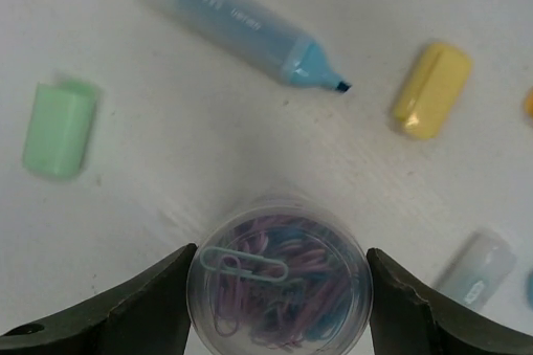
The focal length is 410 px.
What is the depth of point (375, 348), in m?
0.131
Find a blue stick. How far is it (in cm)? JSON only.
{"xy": [237, 19], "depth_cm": 17.9}
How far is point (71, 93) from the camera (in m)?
0.177
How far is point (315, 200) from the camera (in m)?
0.207
